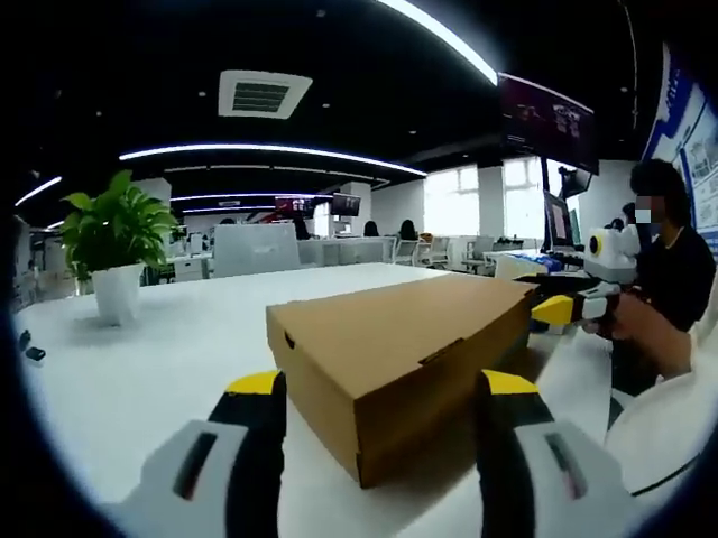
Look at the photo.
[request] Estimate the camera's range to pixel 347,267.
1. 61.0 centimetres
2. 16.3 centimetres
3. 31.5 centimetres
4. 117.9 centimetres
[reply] 4.
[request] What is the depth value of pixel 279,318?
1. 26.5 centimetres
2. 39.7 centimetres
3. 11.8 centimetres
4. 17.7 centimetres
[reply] 4.
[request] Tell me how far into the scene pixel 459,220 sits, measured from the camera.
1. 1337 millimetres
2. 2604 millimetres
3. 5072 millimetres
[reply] 3.
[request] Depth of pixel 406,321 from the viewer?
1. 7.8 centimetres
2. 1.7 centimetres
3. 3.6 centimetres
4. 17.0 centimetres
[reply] 4.
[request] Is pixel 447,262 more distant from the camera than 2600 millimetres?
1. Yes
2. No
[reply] 1.
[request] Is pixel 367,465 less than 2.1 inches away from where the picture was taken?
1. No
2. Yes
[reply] 1.
